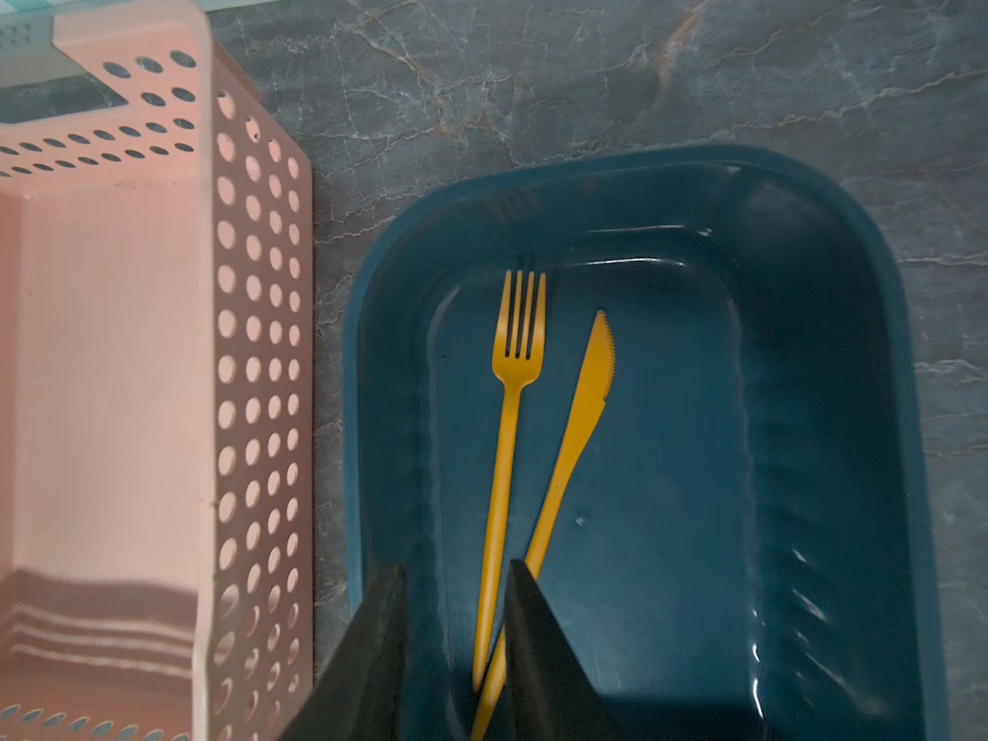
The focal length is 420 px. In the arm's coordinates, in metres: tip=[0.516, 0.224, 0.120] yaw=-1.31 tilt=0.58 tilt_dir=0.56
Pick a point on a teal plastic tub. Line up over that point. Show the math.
Teal plastic tub: pixel (738, 580)
Going straight down, the gripper lands at: (491, 492)
Offset right in the picture ≈ 0.102 m
Offset up in the picture ≈ -0.030 m
Picture right, in the arm's axes = (cos(yaw), sin(yaw)) = (cos(-1.31), sin(-1.31)) = (0.258, -0.966)
Picture up, in the arm's axes = (-sin(yaw), cos(yaw)) = (0.966, 0.258)
Move = offset right · picture right + offset up · picture up = 0.102 · (0.258, -0.966) + (-0.030) · (0.966, 0.258) = (-0.003, -0.106) m
New position = tip + move = (0.516, 0.224) + (-0.003, -0.106) = (0.513, 0.118) m
Distance to move = √((-0.003)² + (-0.106)²) = 0.106 m
Lined up already (within 0.02 m)? 0.106 ≥ 0.02, so no
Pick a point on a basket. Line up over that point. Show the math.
Basket: pixel (92, 255)
Going straight down, the gripper lands at: (491, 492)
Offset right in the picture ≈ -0.229 m
Offset up in the picture ≈ 0.117 m
Picture right, in the arm's axes = (cos(yaw), sin(yaw)) = (cos(-1.31), sin(-1.31)) = (0.258, -0.966)
Picture up, in the arm's axes = (-sin(yaw), cos(yaw)) = (0.966, 0.258)
Move = offset right · picture right + offset up · picture up = -0.229 · (0.258, -0.966) + 0.117 · (0.966, 0.258) = (0.054, 0.251) m
New position = tip + move = (0.516, 0.224) + (0.054, 0.251) = (0.570, 0.475) m
Distance to move = √(0.054² + 0.251²) = 0.257 m
Lined up already (within 0.02 m)? 0.257 ≥ 0.02, so no
